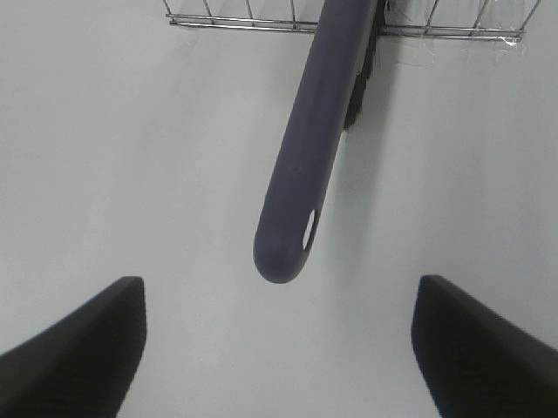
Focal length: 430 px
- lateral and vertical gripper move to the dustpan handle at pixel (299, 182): right by 0.011 m and up by 0.004 m
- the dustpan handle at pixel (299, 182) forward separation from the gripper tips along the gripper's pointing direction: 0.094 m
